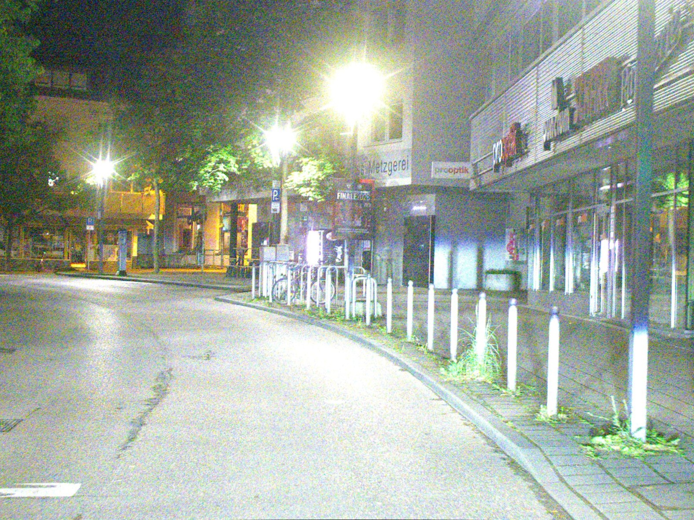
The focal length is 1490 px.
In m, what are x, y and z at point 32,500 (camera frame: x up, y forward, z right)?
(-1.44, 8.96, -1.90)

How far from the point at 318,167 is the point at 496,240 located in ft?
21.3

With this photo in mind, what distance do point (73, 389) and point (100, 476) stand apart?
6.09 metres

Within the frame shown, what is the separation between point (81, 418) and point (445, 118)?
113ft

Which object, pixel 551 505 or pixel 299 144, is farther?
pixel 299 144

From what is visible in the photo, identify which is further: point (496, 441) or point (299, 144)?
point (299, 144)

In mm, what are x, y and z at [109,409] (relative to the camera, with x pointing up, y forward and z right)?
(-1400, 13982, -2230)

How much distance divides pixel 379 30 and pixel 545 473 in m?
41.2

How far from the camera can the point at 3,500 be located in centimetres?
900

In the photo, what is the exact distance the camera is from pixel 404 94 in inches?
1889

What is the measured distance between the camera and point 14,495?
9215mm

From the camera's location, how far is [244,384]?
54.5 ft

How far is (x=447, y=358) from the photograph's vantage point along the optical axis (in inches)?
751

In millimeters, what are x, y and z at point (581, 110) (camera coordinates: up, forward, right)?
(2446, 24444, 3850)

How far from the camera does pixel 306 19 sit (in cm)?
4497

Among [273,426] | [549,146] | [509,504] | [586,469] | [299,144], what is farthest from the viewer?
[299,144]

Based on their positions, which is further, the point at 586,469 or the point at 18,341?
the point at 18,341

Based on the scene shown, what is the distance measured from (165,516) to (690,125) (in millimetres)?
13317

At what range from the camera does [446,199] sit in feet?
155

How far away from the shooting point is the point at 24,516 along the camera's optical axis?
8469 millimetres

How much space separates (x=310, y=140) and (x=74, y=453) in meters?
35.8

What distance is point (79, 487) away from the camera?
9518 millimetres

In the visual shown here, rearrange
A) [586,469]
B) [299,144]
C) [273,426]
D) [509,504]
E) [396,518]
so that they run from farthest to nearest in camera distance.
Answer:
1. [299,144]
2. [273,426]
3. [586,469]
4. [509,504]
5. [396,518]
